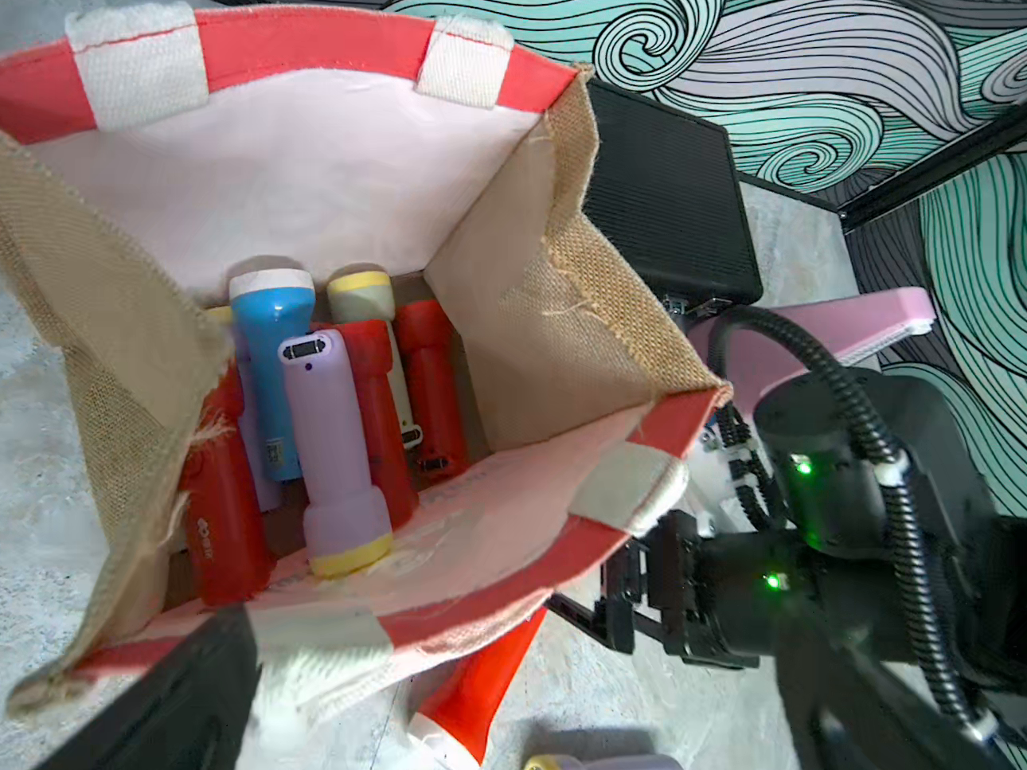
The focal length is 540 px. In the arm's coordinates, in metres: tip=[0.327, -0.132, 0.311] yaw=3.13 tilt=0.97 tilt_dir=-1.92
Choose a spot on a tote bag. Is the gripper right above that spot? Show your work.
Tote bag: pixel (288, 182)
Where the gripper would land: (385, 597)
Error right in the image ≈ -0.053 m
Error up in the image ≈ 0.184 m
Image right, in the arm's axes = (cos(yaw), sin(yaw)) = (cos(3.13), sin(3.13)) = (-1.000, 0.012)
Image up, in the arm's axes = (-sin(yaw), cos(yaw)) = (-0.012, -1.000)
Move = error right × image right + error up × image up = -0.053 × (-1.000, 0.012) + 0.184 × (-0.012, -1.000) = (0.051, -0.185) m
Target = tip + move = (0.327, -0.132) + (0.051, -0.185) = (0.378, -0.317) m
Length of the move = √(0.051² + (-0.185)²) = 0.192 m
Lined up (within 0.02 m)? 0.192 ≥ 0.02, so no
